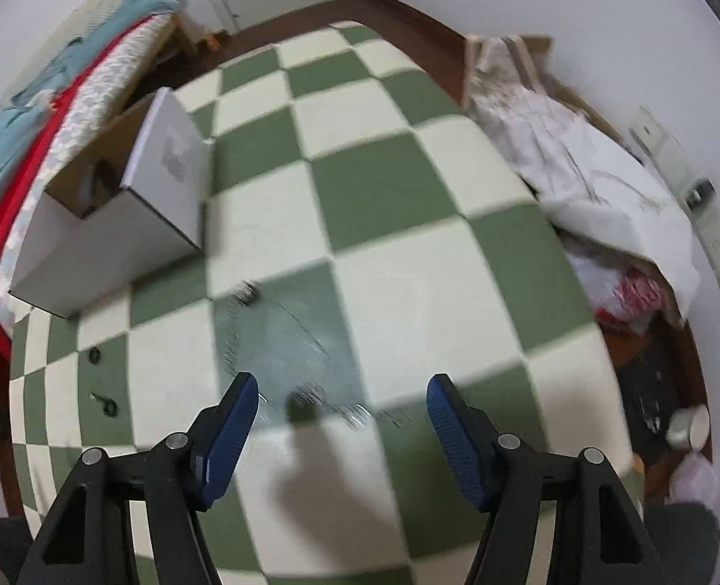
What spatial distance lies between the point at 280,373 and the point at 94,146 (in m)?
0.25

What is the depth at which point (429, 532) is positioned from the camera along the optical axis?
10.7 centimetres

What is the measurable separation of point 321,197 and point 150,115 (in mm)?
130

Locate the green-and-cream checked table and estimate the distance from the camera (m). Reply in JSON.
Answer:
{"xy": [395, 268], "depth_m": 0.156}

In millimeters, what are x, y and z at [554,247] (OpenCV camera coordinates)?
(106, -24, 146)

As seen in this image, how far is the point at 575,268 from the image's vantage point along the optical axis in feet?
1.57

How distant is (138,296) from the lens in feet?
0.59

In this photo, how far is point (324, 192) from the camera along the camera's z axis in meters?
0.18

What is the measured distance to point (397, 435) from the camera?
0.417 ft

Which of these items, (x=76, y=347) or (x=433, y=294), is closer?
(x=433, y=294)

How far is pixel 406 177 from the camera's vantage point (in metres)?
0.17

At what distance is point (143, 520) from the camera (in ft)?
0.40

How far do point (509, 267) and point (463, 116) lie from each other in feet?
0.39

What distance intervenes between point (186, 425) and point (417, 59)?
1299mm

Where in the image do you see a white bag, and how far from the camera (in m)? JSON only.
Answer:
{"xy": [583, 166], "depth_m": 0.422}

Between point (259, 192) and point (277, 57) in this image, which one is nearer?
point (259, 192)

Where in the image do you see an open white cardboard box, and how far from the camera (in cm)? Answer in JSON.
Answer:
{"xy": [106, 242], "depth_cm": 14.1}

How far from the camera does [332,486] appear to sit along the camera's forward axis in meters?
0.12

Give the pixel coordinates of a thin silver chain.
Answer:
(272, 318)

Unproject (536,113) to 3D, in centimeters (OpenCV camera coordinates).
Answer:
(37.2, -37.2, 49.7)

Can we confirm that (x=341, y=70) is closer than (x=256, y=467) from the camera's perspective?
No
